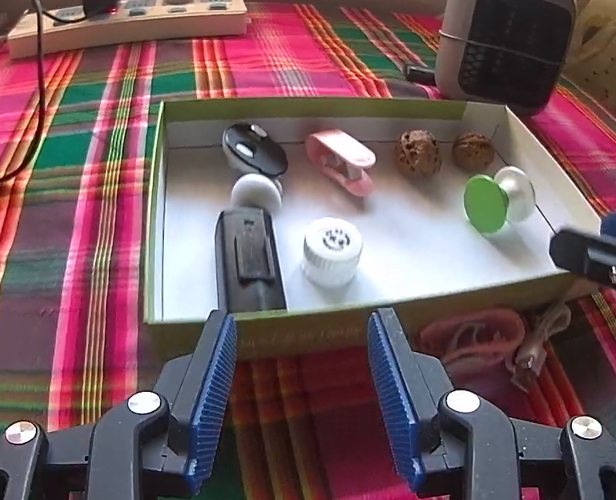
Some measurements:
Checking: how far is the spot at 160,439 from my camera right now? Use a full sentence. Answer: Looking through the camera, the spot at 160,439 is about 0.074 m away.
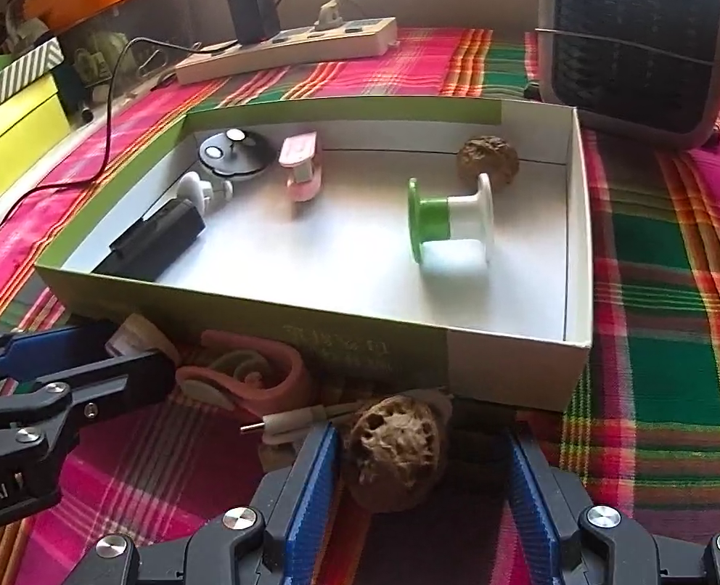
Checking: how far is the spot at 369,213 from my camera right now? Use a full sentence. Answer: Looking through the camera, the spot at 369,213 is about 0.204 m away.
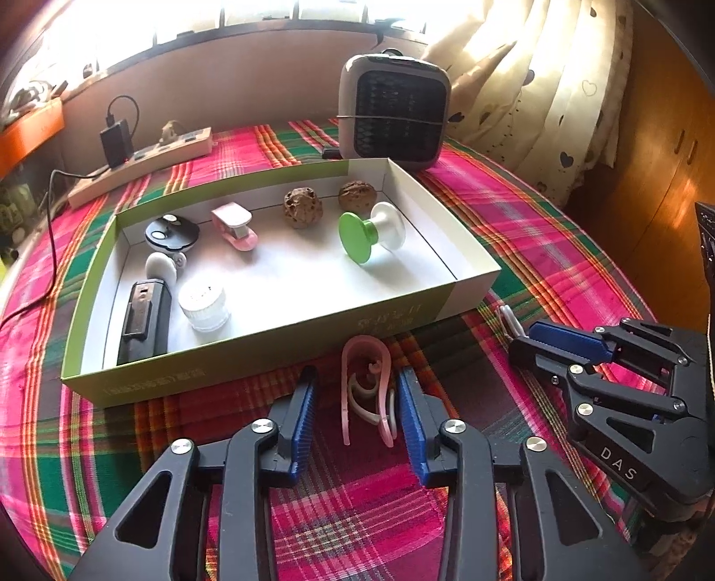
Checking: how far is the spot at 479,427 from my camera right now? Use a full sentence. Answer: Looking through the camera, the spot at 479,427 is about 0.116 m away.
